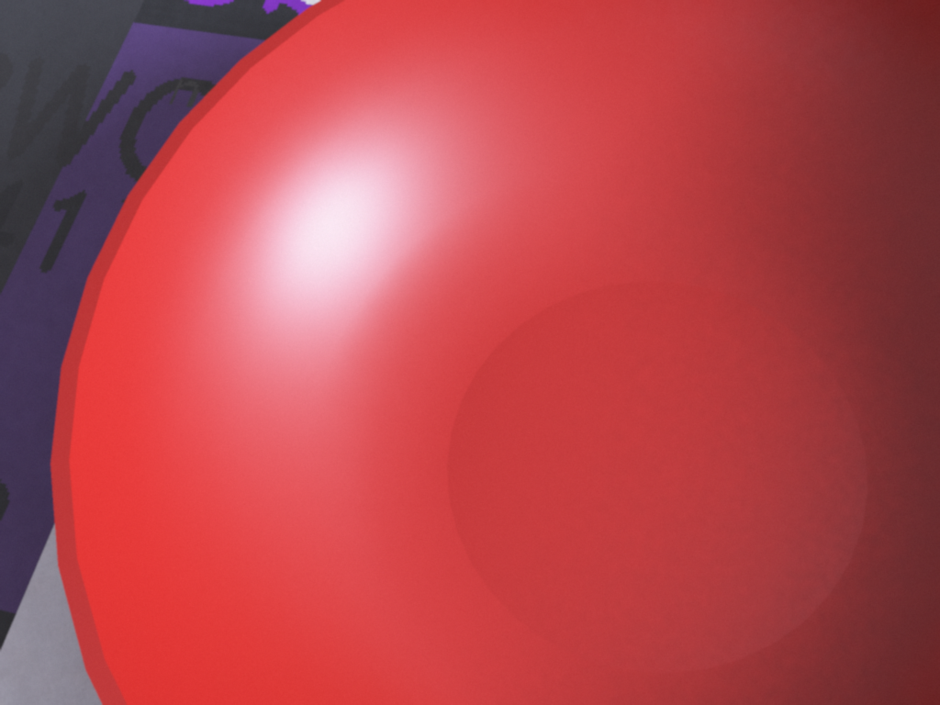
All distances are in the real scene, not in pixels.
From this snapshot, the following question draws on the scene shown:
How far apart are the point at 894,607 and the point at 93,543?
135 mm

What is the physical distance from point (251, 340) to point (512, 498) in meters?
0.06

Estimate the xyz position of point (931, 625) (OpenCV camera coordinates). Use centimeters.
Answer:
(7.9, 4.7, 19.5)

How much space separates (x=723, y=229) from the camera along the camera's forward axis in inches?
9.28

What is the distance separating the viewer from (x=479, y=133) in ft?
0.77

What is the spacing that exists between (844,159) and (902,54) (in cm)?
2.2

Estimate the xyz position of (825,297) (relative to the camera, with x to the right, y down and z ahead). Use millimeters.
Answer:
(71, -11, 227)

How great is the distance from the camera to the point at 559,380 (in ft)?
0.74

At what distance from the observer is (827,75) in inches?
8.84

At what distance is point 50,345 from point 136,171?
0.153 feet

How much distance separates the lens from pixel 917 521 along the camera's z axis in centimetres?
20.5

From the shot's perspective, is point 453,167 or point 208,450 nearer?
point 208,450

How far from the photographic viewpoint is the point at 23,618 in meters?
0.22

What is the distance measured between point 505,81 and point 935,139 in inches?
3.32

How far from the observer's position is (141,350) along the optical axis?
0.652ft

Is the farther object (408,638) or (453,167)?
(453,167)

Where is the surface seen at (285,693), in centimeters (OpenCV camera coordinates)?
(-3.0, 5.6, 18.6)

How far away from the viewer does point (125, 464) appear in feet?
0.62

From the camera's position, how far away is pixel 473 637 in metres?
0.20

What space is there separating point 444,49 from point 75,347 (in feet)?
0.31

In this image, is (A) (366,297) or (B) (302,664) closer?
(B) (302,664)
